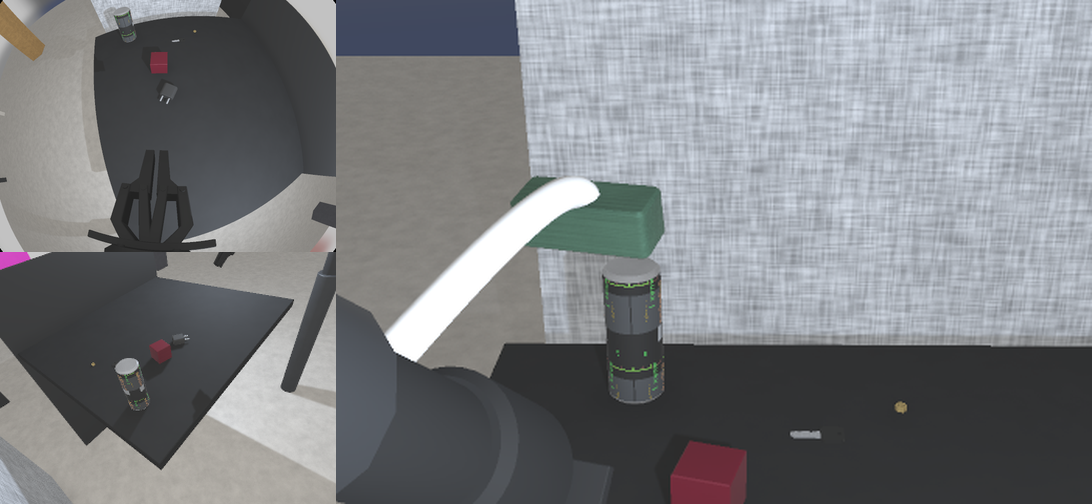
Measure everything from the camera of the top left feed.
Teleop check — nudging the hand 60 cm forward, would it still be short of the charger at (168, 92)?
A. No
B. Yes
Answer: A.
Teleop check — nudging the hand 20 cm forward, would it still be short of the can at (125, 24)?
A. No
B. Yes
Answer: B.
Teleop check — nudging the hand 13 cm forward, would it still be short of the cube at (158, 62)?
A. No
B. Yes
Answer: B.
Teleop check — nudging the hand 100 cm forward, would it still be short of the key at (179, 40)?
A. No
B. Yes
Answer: A.
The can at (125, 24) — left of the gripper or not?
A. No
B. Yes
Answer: B.
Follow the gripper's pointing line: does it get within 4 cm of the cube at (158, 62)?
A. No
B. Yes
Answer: A.
